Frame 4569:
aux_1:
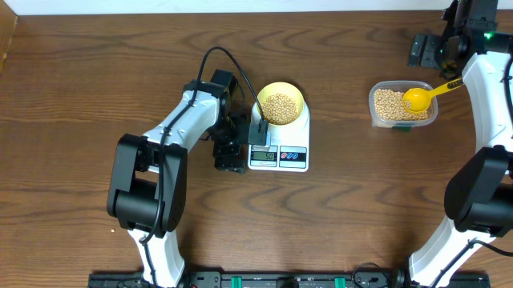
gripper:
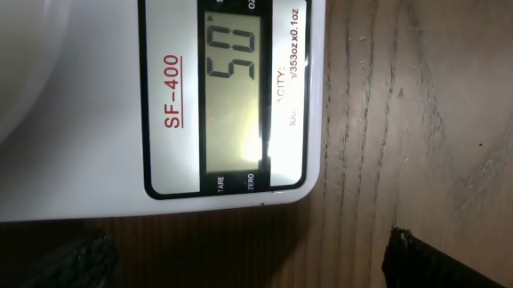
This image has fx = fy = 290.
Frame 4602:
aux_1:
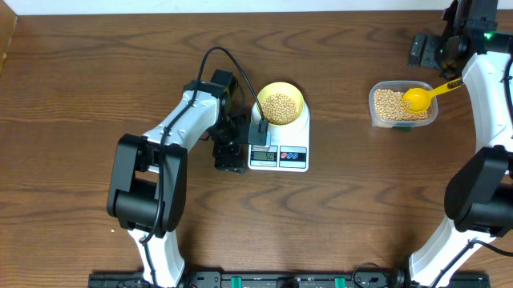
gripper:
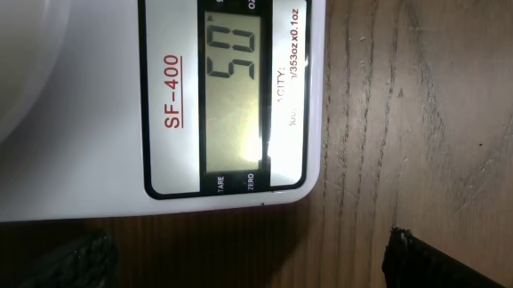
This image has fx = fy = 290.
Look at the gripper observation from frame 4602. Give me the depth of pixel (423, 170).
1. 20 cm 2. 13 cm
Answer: 2
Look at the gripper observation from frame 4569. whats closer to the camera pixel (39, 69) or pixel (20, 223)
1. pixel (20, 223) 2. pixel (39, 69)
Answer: 2
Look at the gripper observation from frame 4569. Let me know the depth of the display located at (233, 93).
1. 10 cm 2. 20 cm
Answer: 1
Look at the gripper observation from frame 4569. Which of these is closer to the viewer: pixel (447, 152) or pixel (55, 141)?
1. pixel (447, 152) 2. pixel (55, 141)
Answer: 2
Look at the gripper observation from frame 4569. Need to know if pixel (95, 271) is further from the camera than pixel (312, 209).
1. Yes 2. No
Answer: 2
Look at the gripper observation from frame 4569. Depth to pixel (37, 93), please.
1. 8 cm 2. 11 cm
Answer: 1
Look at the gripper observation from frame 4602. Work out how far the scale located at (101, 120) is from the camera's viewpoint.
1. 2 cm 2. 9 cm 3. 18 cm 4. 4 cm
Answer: 2
